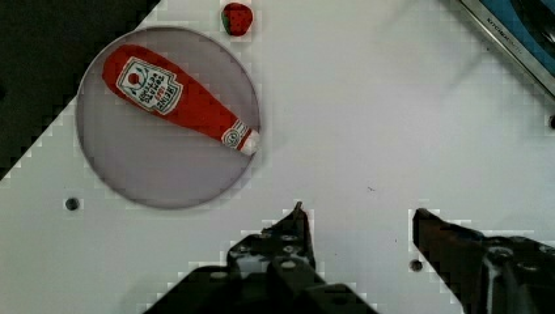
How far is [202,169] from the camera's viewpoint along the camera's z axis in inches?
22.29

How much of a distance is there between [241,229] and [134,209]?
6.10 inches

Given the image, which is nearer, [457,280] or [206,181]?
[457,280]

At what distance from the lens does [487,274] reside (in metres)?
0.119

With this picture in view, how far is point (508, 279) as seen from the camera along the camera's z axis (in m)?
0.108

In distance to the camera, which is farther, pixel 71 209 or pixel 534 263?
pixel 71 209

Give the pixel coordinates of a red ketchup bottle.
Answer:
[177,101]

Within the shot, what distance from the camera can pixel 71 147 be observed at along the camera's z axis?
57.5 centimetres

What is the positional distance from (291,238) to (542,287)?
0.069m

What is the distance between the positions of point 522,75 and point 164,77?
50.9 cm

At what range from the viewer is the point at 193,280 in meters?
0.100

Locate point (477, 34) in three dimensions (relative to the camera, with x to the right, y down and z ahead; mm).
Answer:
(284, -174, 596)

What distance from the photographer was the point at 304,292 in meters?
0.086

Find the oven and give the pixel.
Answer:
(516,39)

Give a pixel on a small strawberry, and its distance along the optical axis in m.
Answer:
(236,17), 0.580 m

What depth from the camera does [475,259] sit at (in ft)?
0.406

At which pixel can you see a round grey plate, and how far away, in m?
(125, 162), 0.554 m

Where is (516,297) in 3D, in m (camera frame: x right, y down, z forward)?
(0.055, 0.034, 0.096)

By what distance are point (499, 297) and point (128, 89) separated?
49.0 centimetres

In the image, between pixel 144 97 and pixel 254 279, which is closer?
pixel 254 279

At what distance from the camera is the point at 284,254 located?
0.118 meters
